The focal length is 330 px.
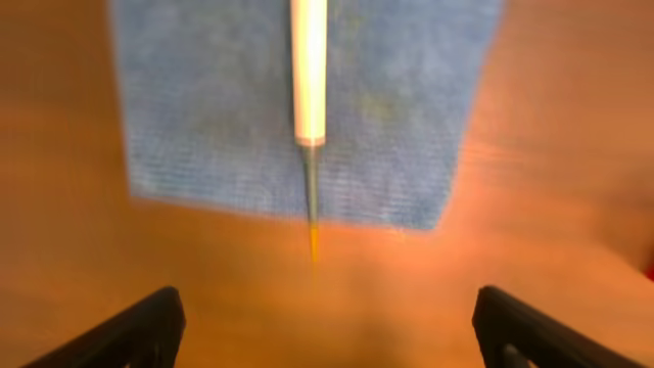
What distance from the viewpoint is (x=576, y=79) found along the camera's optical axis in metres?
0.278

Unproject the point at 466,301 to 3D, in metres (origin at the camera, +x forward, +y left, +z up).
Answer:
(0.360, -0.158, -0.126)

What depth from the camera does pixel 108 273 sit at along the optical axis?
13.77 inches

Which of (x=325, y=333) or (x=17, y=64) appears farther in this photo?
(x=325, y=333)

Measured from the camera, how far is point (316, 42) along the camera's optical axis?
0.794 feet

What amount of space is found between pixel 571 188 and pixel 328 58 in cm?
26.0

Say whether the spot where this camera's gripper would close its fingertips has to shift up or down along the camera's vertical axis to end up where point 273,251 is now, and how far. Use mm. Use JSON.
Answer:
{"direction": "down", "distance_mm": 32}

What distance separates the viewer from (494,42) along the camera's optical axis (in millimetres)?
268

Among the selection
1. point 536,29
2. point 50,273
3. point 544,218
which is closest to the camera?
point 536,29

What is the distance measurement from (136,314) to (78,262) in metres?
0.342

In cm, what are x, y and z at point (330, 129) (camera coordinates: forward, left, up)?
(29.2, -0.8, 4.9)

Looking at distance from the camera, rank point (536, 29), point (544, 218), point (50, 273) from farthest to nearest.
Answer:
point (50, 273)
point (544, 218)
point (536, 29)

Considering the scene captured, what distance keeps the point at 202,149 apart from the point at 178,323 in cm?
22.3

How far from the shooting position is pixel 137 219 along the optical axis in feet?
1.072

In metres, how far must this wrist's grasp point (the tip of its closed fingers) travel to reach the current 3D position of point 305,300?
0.279

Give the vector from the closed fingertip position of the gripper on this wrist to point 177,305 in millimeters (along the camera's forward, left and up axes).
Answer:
(2, 43, 0)

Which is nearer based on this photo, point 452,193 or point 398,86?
point 398,86

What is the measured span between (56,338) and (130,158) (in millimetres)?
256

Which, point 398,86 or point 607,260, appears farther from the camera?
point 607,260

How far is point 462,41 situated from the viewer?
0.266 m

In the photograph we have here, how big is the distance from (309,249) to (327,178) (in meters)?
0.080

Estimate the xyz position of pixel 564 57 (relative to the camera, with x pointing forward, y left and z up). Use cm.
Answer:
(27.2, -20.1, 10.6)

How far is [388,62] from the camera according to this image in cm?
27.2

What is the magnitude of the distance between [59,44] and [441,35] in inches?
12.25

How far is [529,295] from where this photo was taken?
35.7 centimetres

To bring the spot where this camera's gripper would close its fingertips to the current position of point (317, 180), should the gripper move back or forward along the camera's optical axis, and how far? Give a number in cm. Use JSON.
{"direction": "forward", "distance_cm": 21.2}

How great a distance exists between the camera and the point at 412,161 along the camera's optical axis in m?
0.302
